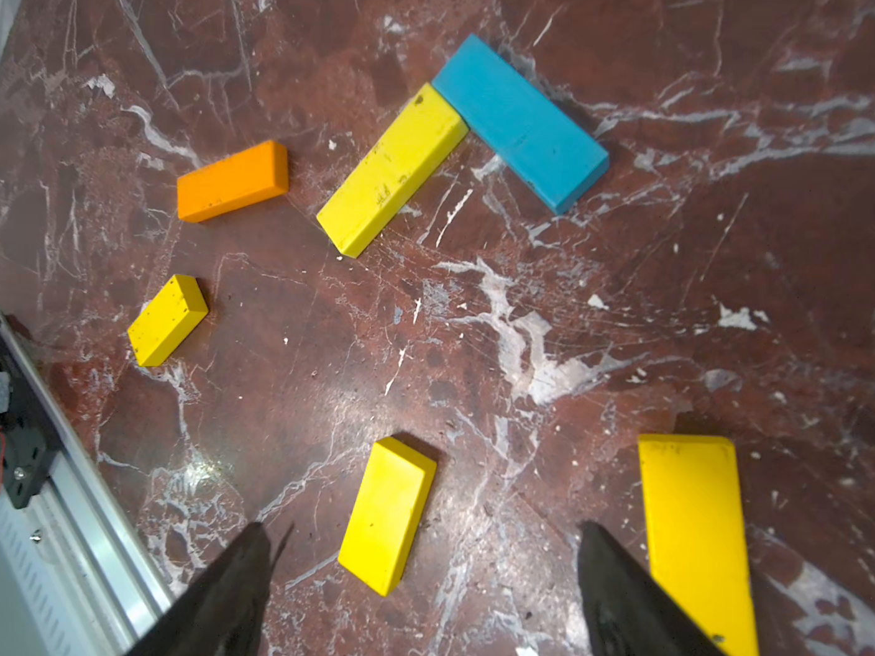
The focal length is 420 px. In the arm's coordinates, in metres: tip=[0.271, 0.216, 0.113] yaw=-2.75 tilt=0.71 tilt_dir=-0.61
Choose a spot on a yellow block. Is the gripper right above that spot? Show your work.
Yellow block: at (393, 171)
Where the gripper would land: (521, 448)
Offset right in the image ≈ -0.059 m
Offset up in the image ≈ 0.127 m
Image right, in the arm's axes = (cos(yaw), sin(yaw)) = (cos(-2.75), sin(-2.75)) = (-0.924, -0.382)
Image up, in the arm's axes = (-sin(yaw), cos(yaw)) = (0.382, -0.924)
Move = offset right · image right + offset up · image up = -0.059 · (-0.924, -0.382) + 0.127 · (0.382, -0.924) = (0.103, -0.095) m
Goal = tip + move = (0.271, 0.216) + (0.103, -0.095) = (0.374, 0.121) m
Length of the move = √(0.103² + (-0.095)²) = 0.140 m
Lined up (within 0.02 m)? 0.140 ≥ 0.02, so no
